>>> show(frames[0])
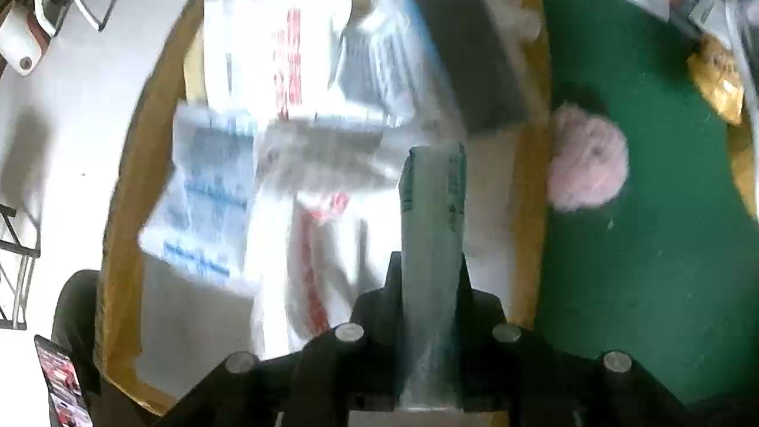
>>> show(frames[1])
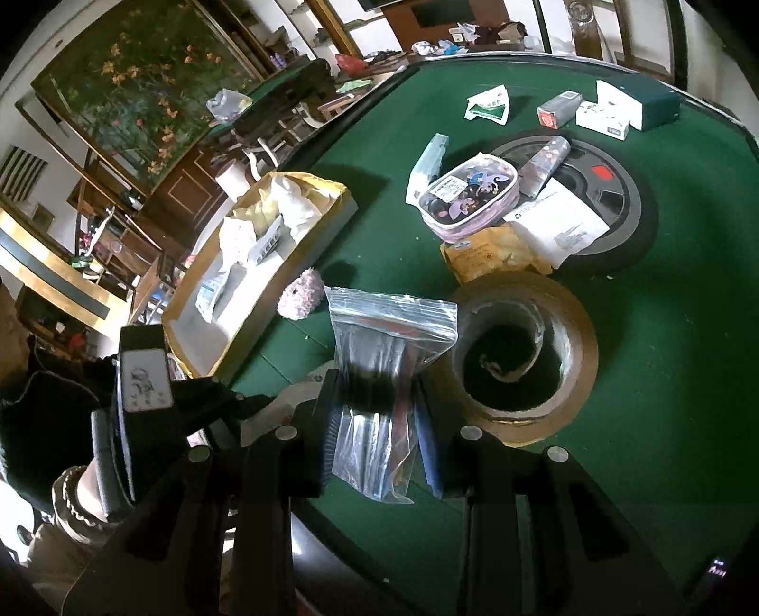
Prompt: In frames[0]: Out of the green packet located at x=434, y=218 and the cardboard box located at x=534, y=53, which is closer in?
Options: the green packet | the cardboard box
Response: the green packet

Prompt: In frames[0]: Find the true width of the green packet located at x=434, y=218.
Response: 1.6 cm

